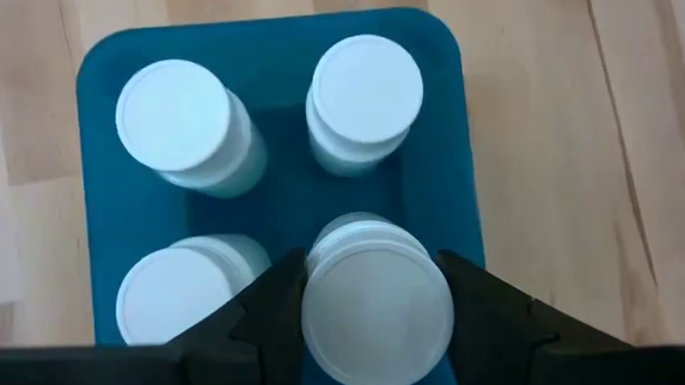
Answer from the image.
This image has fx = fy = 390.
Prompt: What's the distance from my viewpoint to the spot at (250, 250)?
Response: 15.1 cm

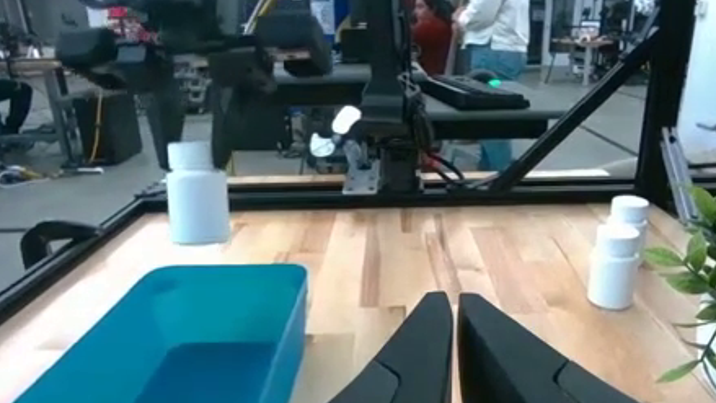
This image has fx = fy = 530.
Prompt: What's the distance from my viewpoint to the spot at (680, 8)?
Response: 67.4 cm

